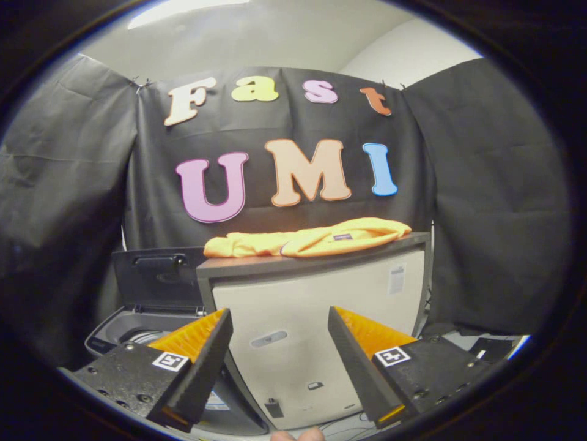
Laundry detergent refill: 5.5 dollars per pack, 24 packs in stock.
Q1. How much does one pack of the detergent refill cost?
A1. 5.5 dollars

Q2. Could you estimate how far the point at <244, 252> is from the camera in m? Leave out the unit.
A2. 0.271

Q3. Of the washing machine at pixel <131, 331> and the pale cabinet at pixel <315, 318>, which is a longer way from the camera?
A3. washing machine

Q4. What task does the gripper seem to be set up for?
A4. Handling a yellow-orange garment

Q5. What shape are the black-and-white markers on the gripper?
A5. Square

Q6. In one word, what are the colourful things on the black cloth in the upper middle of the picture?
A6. Letters

Q7. Distance from the pale cabinet at pixel <315, 318> to the washing machine at pixel <131, 331> in m? Leave out the unit.
A7. 0.601

